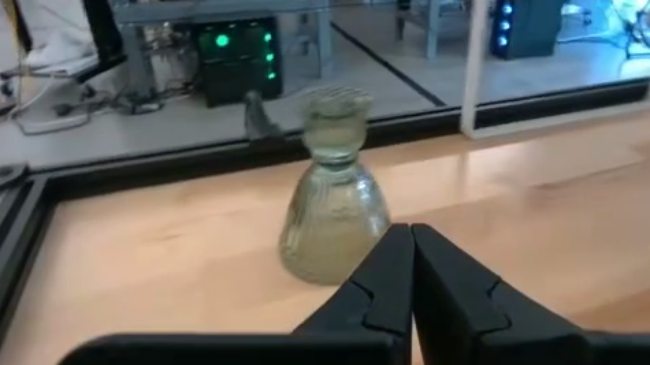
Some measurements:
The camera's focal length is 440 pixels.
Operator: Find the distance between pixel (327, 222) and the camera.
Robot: Roughly 0.24 m from the viewpoint.
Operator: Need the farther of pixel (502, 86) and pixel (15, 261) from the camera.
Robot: Pixel (502, 86) sits farther back.
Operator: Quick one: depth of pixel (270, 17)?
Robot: That's 2.48 m.
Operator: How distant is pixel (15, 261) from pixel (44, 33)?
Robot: That's roughly 2.88 m.
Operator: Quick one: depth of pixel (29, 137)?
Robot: Roughly 2.24 m.
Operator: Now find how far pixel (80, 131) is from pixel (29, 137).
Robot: About 0.21 m, straight-line.
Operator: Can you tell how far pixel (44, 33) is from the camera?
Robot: 2.62 m or so.
